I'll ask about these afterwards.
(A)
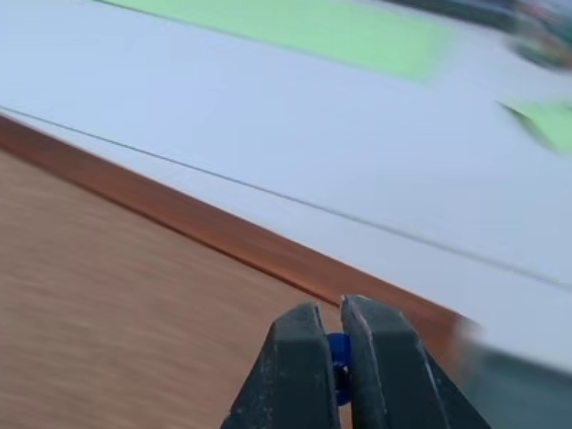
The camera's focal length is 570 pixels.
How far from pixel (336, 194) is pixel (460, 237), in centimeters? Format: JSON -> {"estimate_cm": 5.6}
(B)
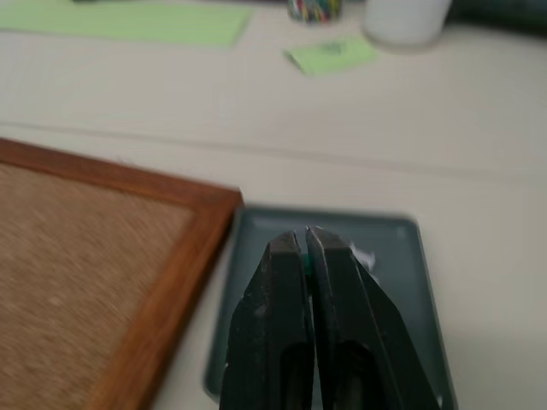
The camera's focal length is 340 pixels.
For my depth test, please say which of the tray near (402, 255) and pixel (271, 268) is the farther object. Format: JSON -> {"estimate": "tray near (402, 255)"}
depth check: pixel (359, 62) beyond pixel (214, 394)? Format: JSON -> {"estimate": true}
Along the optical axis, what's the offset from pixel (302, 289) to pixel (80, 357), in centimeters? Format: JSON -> {"estimate_cm": 6.1}
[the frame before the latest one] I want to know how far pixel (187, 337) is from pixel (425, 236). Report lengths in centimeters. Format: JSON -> {"estimate_cm": 11.5}
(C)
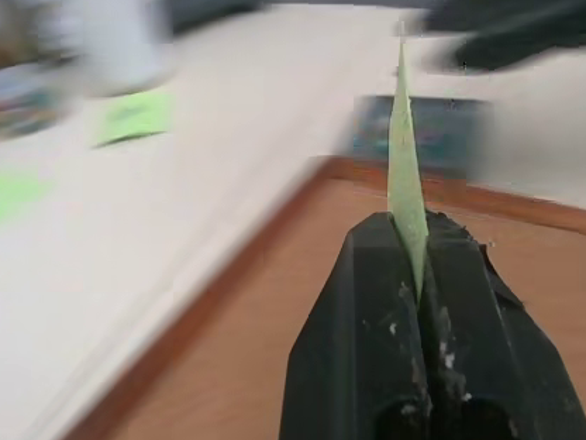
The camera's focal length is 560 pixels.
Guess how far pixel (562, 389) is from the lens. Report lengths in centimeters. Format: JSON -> {"estimate_cm": 6.0}
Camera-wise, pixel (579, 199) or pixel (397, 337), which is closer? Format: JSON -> {"estimate": "pixel (397, 337)"}
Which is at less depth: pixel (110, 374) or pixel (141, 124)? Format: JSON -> {"estimate": "pixel (110, 374)"}
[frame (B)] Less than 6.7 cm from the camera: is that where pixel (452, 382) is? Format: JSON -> {"estimate": false}
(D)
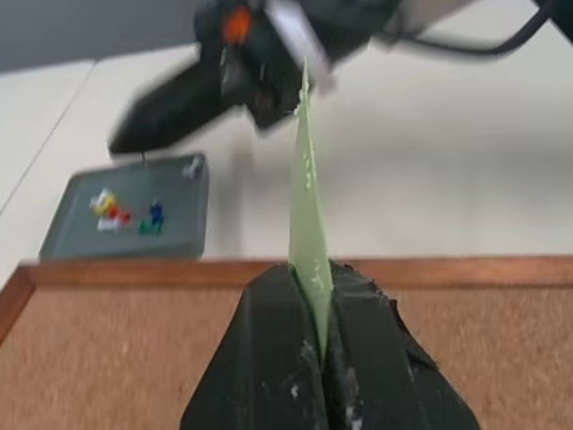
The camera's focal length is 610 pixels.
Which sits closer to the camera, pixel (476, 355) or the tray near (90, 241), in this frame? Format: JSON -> {"estimate": "pixel (476, 355)"}
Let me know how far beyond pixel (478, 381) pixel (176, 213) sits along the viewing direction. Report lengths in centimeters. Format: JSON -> {"estimate_cm": 13.0}
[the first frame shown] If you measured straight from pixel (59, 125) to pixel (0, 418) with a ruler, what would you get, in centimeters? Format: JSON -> {"estimate_cm": 16.8}
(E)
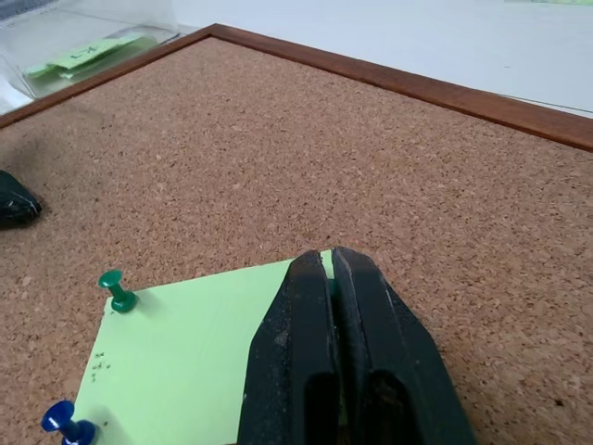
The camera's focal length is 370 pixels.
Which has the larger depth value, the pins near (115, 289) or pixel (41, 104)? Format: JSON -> {"estimate": "pixel (41, 104)"}
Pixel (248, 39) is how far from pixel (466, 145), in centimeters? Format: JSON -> {"estimate_cm": 19.2}
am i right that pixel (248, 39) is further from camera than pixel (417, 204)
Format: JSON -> {"estimate": true}
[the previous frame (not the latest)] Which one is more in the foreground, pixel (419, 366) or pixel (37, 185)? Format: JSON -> {"estimate": "pixel (419, 366)"}
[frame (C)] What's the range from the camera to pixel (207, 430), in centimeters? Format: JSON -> {"estimate_cm": 22.6}
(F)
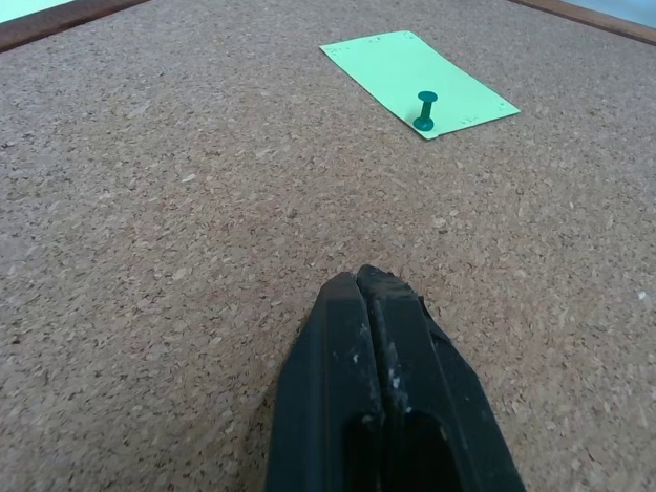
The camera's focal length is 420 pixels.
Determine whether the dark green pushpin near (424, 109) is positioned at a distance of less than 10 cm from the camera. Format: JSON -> {"estimate": false}
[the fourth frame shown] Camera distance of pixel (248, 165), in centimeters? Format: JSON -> {"estimate_cm": 38.1}
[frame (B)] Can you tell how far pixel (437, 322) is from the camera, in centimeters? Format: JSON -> {"estimate_cm": 14.4}
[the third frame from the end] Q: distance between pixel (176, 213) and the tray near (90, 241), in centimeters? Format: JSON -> {"estimate_cm": 5.1}
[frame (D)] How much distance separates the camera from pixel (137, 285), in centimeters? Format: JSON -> {"estimate_cm": 29.3}
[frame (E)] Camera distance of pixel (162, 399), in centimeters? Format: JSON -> {"estimate_cm": 9.4}
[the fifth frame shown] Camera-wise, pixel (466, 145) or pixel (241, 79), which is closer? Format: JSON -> {"estimate": "pixel (466, 145)"}
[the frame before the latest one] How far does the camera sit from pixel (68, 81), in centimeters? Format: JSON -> {"estimate_cm": 29.5}
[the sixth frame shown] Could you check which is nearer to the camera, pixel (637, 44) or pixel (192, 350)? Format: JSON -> {"estimate": "pixel (192, 350)"}
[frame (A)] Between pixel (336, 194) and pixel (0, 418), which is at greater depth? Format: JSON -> {"estimate": "pixel (336, 194)"}
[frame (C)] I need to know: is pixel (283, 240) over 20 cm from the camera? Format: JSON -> {"estimate": true}
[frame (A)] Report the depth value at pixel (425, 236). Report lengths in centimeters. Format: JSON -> {"estimate_cm": 23.8}
